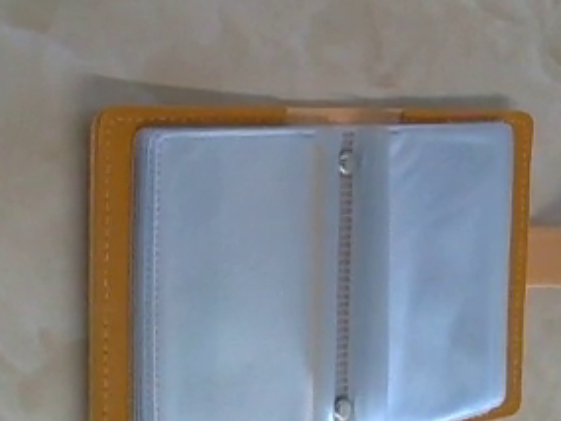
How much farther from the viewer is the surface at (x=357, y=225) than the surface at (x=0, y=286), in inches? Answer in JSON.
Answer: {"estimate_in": 2.0}
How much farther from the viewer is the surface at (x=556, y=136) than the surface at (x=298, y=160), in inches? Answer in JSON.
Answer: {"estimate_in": 3.2}
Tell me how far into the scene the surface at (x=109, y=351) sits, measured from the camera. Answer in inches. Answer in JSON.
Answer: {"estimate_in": 7.2}
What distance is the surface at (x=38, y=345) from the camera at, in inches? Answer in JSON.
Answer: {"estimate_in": 7.0}
